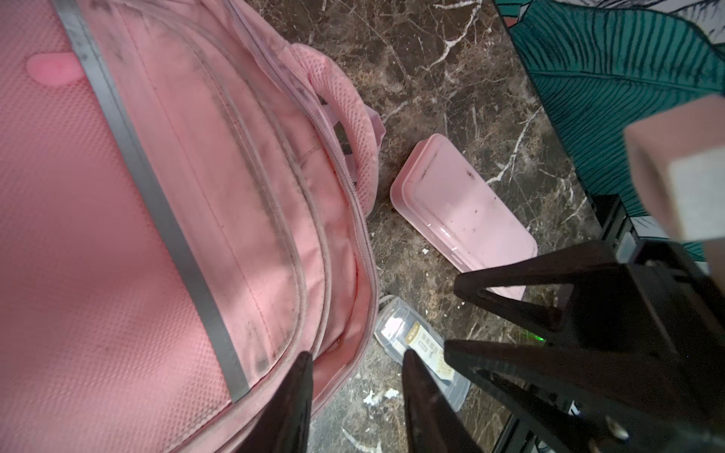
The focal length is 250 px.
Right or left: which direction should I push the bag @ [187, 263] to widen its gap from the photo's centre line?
left

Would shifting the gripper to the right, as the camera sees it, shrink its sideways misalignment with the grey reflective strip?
no

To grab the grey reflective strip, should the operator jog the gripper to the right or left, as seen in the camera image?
left

